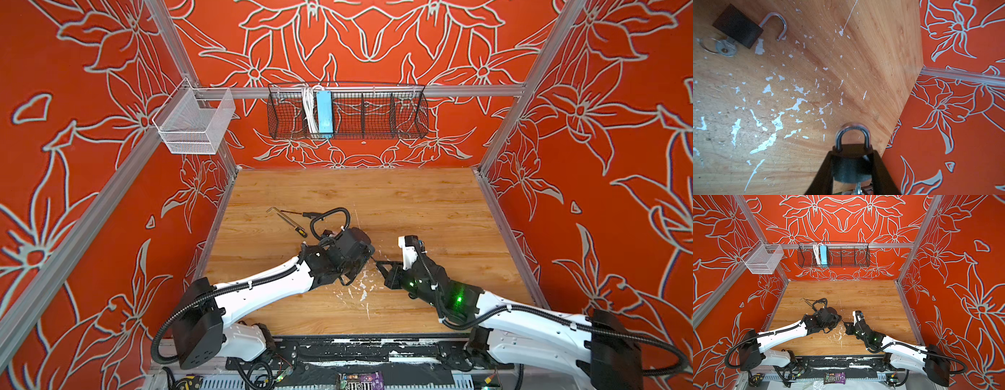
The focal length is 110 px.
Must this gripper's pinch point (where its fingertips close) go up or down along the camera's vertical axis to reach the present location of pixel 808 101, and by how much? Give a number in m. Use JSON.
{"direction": "up", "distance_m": 0.037}

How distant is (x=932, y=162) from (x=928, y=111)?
0.791 feet

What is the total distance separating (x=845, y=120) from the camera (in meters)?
0.302

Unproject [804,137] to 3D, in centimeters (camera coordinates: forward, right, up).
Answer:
(22.5, -9.7, -8.5)

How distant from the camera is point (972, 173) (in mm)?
445

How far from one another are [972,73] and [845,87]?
72.1 centimetres

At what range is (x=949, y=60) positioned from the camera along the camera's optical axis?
58.6cm

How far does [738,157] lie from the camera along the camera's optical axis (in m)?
0.158

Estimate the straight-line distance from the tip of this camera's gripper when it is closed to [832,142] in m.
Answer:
0.209

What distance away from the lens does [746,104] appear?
15.0cm

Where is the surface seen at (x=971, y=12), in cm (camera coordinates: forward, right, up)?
(39.1, 42.8, 27.4)

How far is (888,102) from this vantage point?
0.456 m

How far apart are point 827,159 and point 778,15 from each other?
179 millimetres

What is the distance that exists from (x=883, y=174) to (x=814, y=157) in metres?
0.236

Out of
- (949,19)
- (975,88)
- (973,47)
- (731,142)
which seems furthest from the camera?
(975,88)

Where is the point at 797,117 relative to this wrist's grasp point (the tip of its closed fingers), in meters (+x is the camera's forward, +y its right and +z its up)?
(0.109, -0.101, 0.010)

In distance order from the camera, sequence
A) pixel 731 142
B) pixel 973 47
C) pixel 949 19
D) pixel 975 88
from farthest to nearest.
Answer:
pixel 975 88 > pixel 973 47 > pixel 949 19 > pixel 731 142

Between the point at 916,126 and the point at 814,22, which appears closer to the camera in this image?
the point at 814,22

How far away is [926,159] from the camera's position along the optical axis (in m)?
0.538

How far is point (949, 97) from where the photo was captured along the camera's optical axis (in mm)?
602

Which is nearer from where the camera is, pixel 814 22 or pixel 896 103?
pixel 814 22

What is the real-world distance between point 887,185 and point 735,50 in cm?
19.6

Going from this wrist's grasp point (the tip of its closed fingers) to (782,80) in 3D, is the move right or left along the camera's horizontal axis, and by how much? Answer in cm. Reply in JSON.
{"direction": "left", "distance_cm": 10.9}

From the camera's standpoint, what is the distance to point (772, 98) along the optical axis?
169mm

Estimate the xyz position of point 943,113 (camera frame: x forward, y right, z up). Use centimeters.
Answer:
(58.4, 49.0, -9.8)

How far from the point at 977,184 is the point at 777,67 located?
753mm

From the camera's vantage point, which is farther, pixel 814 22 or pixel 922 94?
pixel 922 94
